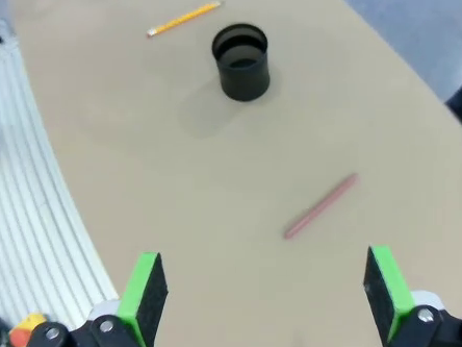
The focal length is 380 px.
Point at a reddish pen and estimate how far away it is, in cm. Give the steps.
Location: (350, 180)
Edge pixels: (285, 238), (357, 174)
Span in the image = √((357 − 285)² + (238 − 174)²) = 96 px
Actual span ≈ 14.4 cm
Distance = focal length × actual span ÷ span in the image = 380 × 14.4 ÷ 96 = 57.0 cm
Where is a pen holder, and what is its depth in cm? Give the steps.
Location: (241, 43)
Edge pixels: (238, 24), (243, 100)
Span in the image = √((243 − 238)² + (100 − 24)²) = 76 px
Actual span ≈ 12.0 cm
Distance = focal length × actual span ÷ span in the image = 380 × 12.0 ÷ 76 = 60.0 cm
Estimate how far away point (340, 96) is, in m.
0.603
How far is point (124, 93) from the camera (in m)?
0.628
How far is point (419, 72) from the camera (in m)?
1.667
